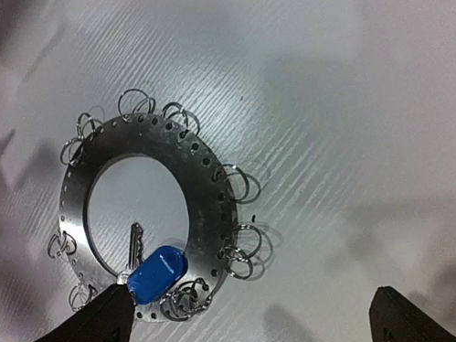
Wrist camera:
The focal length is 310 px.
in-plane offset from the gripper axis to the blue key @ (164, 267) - Left by 2.1 inches, down by 2.0 inches.
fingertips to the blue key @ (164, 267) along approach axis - 2.4 inches.
